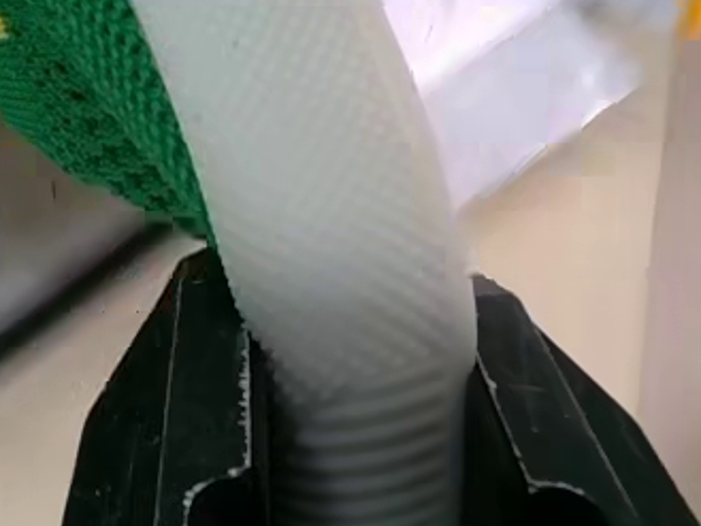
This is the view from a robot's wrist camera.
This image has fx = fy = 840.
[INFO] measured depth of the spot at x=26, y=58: 9 cm
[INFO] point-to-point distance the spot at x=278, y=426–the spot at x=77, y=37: 4 cm
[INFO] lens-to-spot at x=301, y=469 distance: 7 cm
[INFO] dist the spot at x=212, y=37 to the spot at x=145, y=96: 1 cm
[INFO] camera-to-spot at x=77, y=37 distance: 7 cm
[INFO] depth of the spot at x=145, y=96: 7 cm
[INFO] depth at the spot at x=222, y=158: 7 cm
